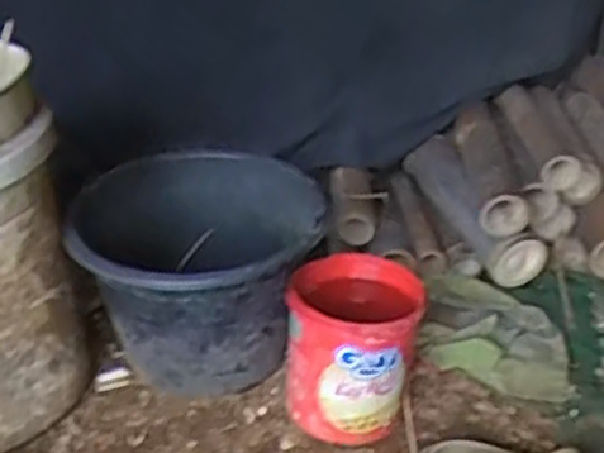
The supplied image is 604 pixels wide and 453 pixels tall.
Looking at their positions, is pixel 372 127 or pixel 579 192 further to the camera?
pixel 372 127

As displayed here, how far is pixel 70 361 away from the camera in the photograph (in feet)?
2.97

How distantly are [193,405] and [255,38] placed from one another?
22.51 inches

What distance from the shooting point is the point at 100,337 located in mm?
1033

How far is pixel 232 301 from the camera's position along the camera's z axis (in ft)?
2.80

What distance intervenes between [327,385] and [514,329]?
0.30m

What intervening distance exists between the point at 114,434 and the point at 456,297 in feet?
1.47

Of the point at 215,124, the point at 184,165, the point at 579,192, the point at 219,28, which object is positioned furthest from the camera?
the point at 215,124

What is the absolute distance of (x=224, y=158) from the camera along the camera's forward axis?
3.246 ft

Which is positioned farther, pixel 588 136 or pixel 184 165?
pixel 588 136

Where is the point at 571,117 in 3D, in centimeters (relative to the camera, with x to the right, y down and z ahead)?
(40.5, -16.4, 126.0)

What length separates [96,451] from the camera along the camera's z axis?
878 millimetres

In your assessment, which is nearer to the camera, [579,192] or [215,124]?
[579,192]

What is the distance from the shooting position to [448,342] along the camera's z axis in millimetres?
1014

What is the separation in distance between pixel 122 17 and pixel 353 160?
0.43 meters

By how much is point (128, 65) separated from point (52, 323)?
602mm

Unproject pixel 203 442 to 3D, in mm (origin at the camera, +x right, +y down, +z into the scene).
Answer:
(-105, 229, 889)

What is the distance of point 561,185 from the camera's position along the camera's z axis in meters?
1.09

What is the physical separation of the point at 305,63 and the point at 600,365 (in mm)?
600

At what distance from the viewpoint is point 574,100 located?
1.29 m

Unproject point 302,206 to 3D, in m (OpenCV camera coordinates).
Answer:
(0.000, -0.023, 0.974)

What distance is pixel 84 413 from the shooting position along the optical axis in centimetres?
93.0

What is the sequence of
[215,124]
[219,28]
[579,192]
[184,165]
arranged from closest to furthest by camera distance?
[184,165], [579,192], [219,28], [215,124]
